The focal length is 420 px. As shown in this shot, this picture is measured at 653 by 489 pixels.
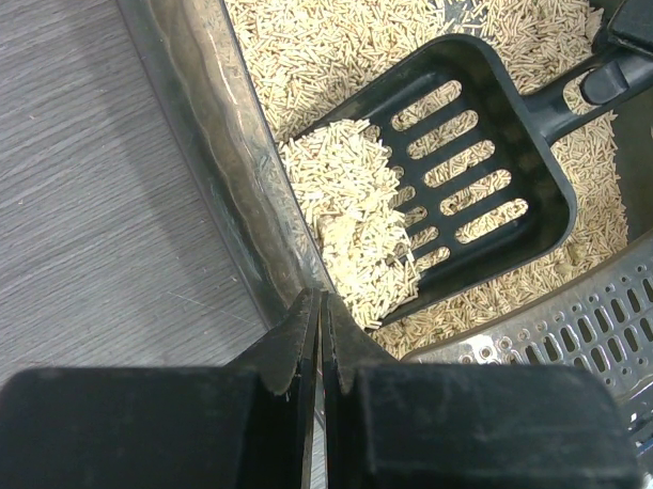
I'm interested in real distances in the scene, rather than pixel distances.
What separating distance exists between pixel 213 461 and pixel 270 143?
0.121 meters

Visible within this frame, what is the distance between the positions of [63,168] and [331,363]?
0.191m

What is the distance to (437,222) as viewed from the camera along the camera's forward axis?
20.7cm

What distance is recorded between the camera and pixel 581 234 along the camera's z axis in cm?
26.5

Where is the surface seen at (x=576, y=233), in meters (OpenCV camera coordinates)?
(0.159, -0.007, 0.264)

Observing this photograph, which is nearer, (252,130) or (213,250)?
(252,130)

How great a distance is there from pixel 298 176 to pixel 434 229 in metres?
0.071

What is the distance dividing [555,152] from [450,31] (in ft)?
0.310

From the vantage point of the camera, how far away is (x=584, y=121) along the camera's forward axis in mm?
168

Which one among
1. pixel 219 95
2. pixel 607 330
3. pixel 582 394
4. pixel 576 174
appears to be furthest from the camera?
pixel 576 174

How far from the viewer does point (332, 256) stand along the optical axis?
19.2cm

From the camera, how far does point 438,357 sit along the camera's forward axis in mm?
183

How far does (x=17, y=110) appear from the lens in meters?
0.201

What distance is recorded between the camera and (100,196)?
21.1 centimetres

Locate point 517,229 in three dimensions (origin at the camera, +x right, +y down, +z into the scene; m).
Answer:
(0.088, -0.007, 0.193)

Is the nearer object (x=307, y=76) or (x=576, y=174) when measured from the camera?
(x=307, y=76)

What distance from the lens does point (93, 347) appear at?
21.4 cm

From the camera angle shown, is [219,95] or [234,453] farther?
[219,95]

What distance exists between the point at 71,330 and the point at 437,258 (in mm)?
189

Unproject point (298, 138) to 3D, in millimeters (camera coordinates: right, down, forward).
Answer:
(-13, -49, 194)

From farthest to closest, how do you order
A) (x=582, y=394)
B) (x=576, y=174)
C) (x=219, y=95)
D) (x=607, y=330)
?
1. (x=576, y=174)
2. (x=607, y=330)
3. (x=219, y=95)
4. (x=582, y=394)

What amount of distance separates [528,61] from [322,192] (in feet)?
0.509

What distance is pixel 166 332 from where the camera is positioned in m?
0.222
